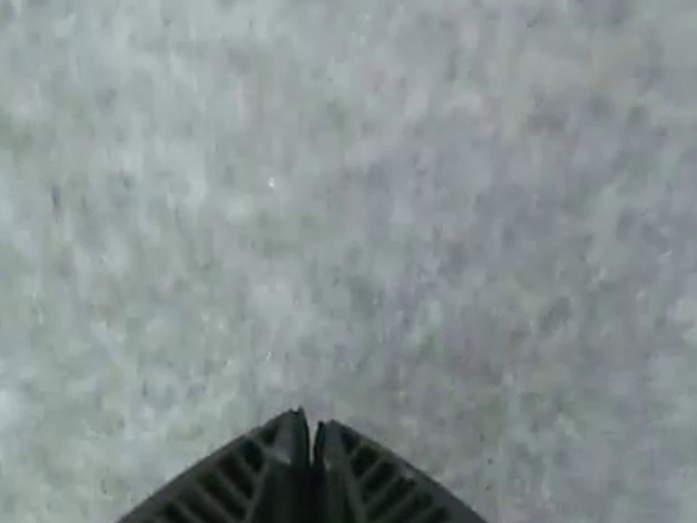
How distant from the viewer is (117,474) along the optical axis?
0.146 meters

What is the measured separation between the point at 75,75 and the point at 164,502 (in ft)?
0.303

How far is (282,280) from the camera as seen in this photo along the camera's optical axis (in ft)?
0.508

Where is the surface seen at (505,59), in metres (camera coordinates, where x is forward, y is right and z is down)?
(0.166, 0.032, -0.040)

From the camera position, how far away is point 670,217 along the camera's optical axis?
161 mm

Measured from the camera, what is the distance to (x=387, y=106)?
0.163 m

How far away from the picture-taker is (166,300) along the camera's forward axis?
153 millimetres

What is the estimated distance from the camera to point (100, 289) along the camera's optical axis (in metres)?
0.153

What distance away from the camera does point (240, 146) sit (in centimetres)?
16.0

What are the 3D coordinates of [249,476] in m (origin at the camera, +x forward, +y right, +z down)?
(0.115, -0.014, 0.030)

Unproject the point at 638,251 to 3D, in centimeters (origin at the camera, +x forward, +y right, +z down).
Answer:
(15.9, 5.7, -0.2)

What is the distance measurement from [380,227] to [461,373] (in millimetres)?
32

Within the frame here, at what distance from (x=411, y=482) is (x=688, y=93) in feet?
0.341

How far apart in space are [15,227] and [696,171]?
0.132 metres

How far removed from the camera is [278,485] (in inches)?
4.47

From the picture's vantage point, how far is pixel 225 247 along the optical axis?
6.14 inches

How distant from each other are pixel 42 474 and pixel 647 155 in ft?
0.425

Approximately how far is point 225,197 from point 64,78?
0.038 meters
